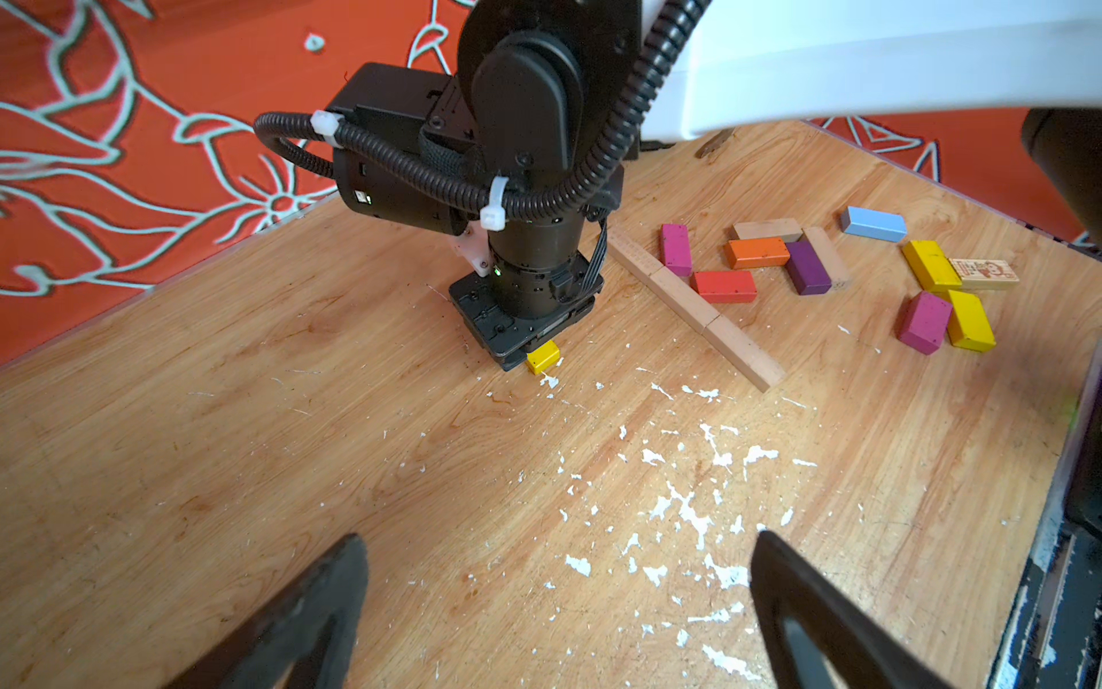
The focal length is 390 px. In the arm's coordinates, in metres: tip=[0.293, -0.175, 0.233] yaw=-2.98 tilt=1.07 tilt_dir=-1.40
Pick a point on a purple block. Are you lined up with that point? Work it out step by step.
Purple block: at (805, 268)
Going straight down, the gripper lands at: (560, 593)
Gap right in the picture ≈ 0.262 m
Gap up in the picture ≈ 0.272 m
Picture right, in the arm's axes = (cos(yaw), sin(yaw)) = (cos(-2.98), sin(-2.98)) = (-0.987, -0.161)
Picture up, in the arm's axes = (-sin(yaw), cos(yaw)) = (0.161, -0.987)
Move = gap right * picture right + gap up * picture up = 0.262 * (-0.987, -0.161) + 0.272 * (0.161, -0.987) = (-0.215, -0.311) m
Target = tip + move = (0.293, -0.175) + (-0.215, -0.311) = (0.078, -0.486) m
Distance to move = sqrt((-0.215)^2 + (-0.311)^2) = 0.378 m
Lined up (within 0.02 m)? 0.378 >= 0.02, so no
